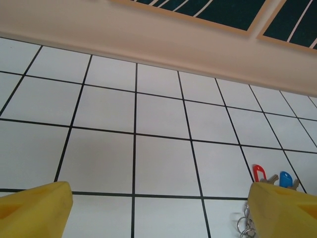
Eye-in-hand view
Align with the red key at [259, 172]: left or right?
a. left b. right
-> b. right
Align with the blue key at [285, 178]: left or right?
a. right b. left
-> a. right
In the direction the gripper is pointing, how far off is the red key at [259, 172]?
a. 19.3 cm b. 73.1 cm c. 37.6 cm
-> a. 19.3 cm
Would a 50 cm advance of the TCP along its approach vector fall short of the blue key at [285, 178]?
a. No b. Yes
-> a. No
